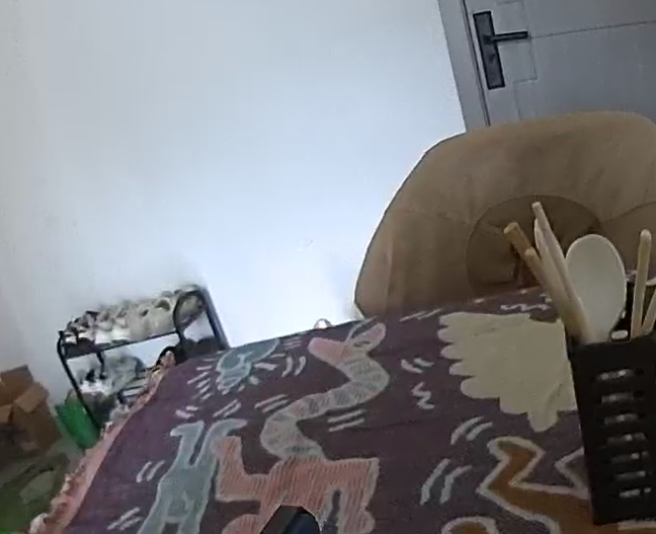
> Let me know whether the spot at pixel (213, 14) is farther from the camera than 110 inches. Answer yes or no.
No.
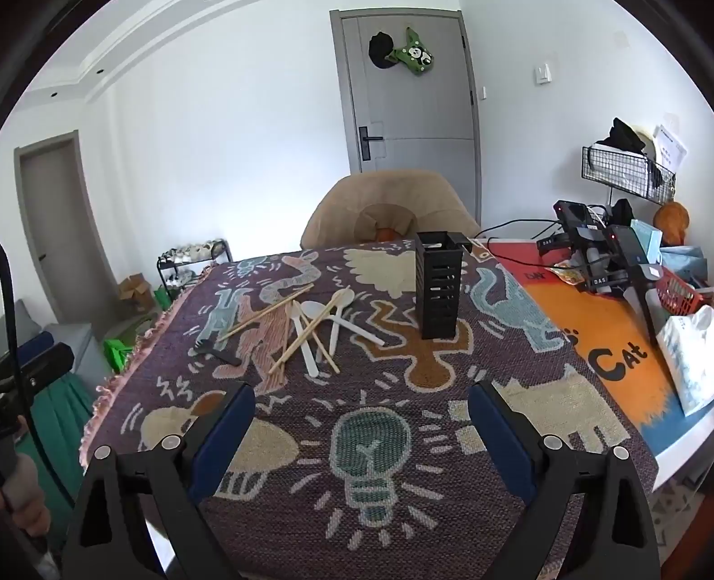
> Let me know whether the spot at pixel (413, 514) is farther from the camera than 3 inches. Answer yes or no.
Yes.
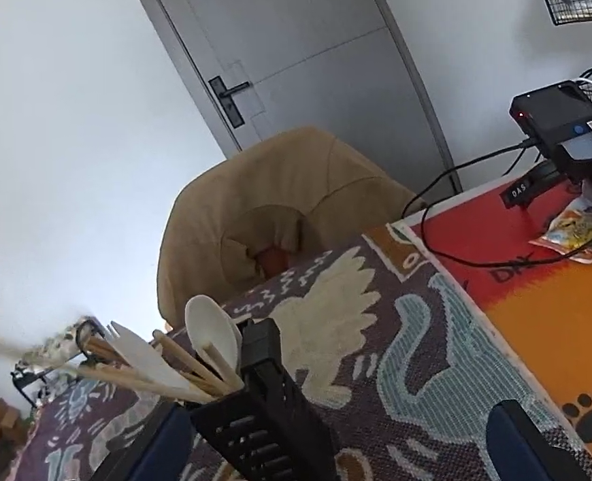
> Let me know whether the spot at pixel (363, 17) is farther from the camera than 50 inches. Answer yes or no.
Yes.
